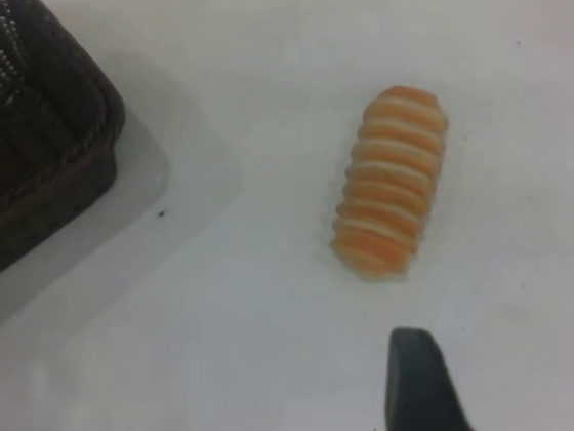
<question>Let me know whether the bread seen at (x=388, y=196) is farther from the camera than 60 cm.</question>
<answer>No</answer>
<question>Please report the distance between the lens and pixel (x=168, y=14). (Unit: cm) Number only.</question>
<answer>57.1</answer>
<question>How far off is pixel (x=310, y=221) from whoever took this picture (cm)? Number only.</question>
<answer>46.4</answer>
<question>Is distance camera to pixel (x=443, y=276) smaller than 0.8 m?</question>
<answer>Yes</answer>
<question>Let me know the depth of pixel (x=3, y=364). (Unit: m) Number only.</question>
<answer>0.451</answer>
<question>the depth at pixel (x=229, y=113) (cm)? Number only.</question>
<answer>51.6</answer>
